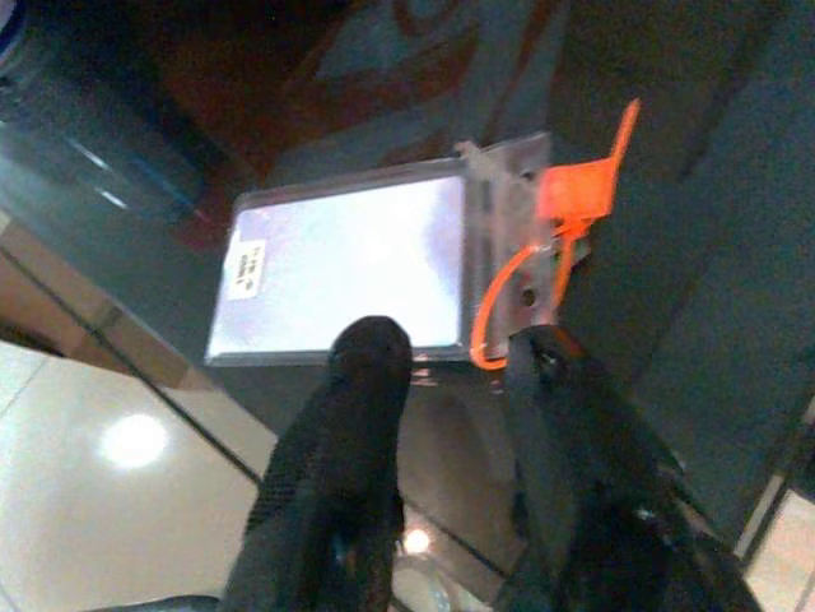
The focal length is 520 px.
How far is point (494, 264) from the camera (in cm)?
13.3
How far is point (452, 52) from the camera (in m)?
0.187
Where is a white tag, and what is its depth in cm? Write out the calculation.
Pixel: (250, 251)
Edges: (242, 298), (250, 240)
Size in the image = √((250 − 242)² + (298 − 240)²) = 59 px
Actual size ≈ 1.9 cm
Depth = focal length × actual size / size in the image = 520 × 1.9 / 59 = 16.7 cm
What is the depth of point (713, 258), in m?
0.134
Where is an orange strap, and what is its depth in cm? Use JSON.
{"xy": [576, 196], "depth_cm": 13.3}
